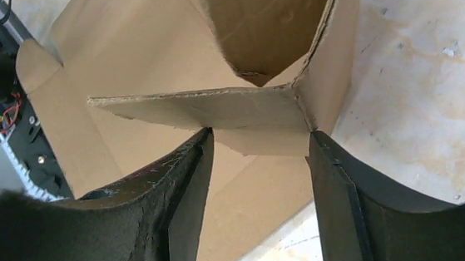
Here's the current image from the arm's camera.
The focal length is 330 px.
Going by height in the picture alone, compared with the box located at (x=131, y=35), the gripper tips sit lower.
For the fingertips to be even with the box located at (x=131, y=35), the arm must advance 20 centimetres.
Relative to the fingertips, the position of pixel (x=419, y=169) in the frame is lower.
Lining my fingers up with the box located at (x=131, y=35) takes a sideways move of 14 centimetres left.
